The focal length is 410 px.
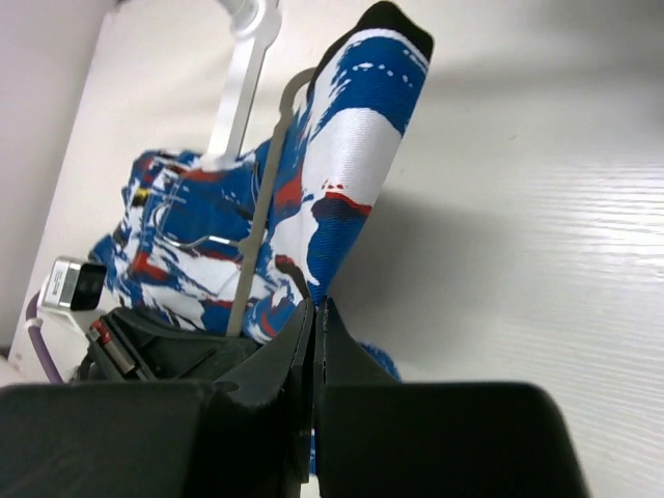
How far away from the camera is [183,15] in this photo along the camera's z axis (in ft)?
1.938

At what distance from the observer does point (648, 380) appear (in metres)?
0.219

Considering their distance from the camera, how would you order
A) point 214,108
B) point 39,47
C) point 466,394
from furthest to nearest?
point 39,47
point 214,108
point 466,394

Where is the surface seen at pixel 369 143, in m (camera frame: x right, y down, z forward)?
(0.013, -0.038, 0.144)

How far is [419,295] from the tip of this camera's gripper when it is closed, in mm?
170

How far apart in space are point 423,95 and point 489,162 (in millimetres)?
85

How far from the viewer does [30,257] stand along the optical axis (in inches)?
31.09

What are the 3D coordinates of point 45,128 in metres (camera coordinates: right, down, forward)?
(-0.555, -0.238, 0.778)

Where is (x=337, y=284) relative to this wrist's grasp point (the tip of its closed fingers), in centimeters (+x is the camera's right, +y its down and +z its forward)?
(0.8, 0.8, 19.8)

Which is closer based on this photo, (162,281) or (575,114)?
(575,114)

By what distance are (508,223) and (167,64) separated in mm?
537

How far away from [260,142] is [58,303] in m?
0.240

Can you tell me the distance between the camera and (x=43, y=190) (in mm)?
789

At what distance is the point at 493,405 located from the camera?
32 millimetres

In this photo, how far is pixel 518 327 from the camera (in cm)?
26.1

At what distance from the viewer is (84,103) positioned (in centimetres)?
73.8

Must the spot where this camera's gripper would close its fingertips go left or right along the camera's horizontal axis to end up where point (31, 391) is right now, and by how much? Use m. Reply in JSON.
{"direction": "left", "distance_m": 0.020}

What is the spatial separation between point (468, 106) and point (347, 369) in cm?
28.2

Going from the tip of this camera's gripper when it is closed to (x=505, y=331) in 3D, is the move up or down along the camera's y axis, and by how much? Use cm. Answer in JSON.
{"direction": "down", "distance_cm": 3.2}

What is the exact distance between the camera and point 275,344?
98 millimetres

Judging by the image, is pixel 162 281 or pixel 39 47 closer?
pixel 162 281

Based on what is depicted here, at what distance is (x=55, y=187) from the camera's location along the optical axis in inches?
31.46

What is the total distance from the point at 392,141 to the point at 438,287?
0.562 ft

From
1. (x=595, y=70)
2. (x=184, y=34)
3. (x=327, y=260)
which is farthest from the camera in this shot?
(x=184, y=34)

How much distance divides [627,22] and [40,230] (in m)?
0.929

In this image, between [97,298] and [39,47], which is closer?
[97,298]

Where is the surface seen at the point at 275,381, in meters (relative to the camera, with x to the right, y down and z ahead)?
(-0.011, 0.024, 0.075)
